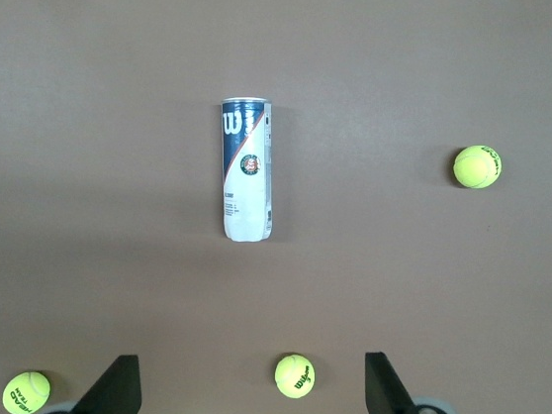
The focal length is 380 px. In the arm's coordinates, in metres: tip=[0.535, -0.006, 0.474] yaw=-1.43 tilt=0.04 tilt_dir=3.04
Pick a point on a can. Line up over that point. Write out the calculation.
Can: at (246, 116)
Where the gripper would land: (271, 214)
Error right in the picture ≈ -0.032 m
Error up in the picture ≈ 0.145 m
Picture right, in the arm's axes = (cos(yaw), sin(yaw)) = (cos(-1.43), sin(-1.43)) = (0.140, -0.990)
Picture up, in the arm's axes = (-sin(yaw), cos(yaw)) = (0.990, 0.140)
Move = error right × picture right + error up × picture up = -0.032 × (0.140, -0.990) + 0.145 × (0.990, 0.140) = (0.139, 0.052) m
New position = tip + move = (0.535, -0.006) + (0.139, 0.052) = (0.674, 0.046) m
Distance to move = √(0.139² + 0.052²) = 0.148 m
Lined up to begin with (within 0.02 m)? 0.148 ≥ 0.02, so no
